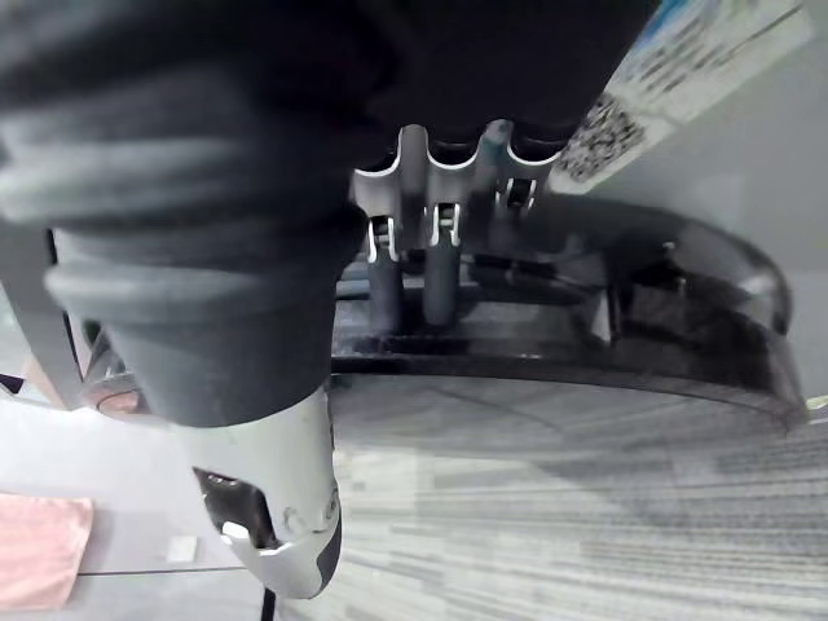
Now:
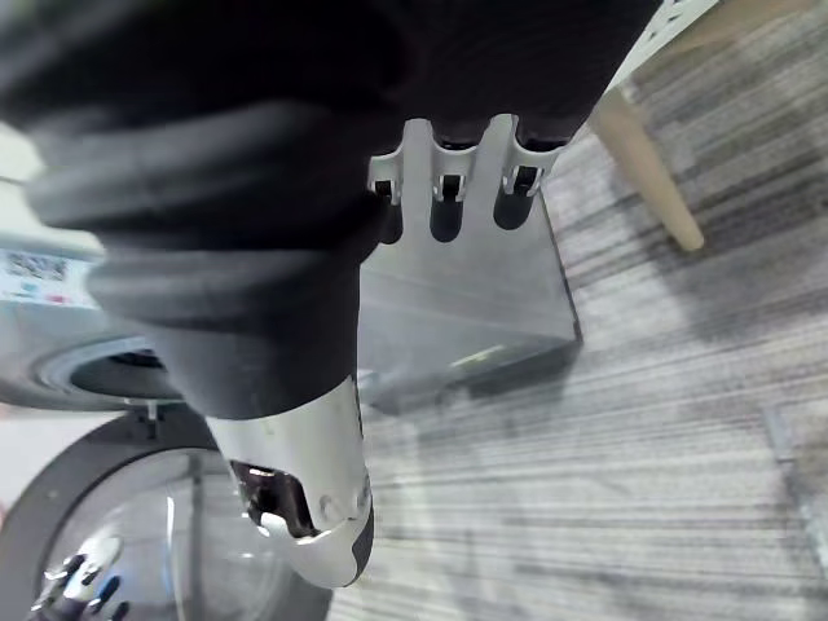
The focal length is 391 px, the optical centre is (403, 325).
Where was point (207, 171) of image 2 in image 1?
on the gripper
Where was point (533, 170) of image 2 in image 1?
on the gripper
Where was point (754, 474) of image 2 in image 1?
out of view
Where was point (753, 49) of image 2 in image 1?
out of view
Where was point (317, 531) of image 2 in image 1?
on the gripper
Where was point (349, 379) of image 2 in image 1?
on the gripper
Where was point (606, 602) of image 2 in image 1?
out of view
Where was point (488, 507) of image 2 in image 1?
out of view
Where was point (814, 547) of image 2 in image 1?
out of view
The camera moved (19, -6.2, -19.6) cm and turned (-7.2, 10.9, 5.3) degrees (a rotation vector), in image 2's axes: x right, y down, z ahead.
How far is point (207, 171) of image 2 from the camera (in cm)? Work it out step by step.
In image 1: it moves with the camera, so can't triangulate
Estimated depth ≈ 4.6 cm
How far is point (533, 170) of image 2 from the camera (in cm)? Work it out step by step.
In image 1: it moves with the camera, so can't triangulate
Estimated depth ≈ 13.8 cm
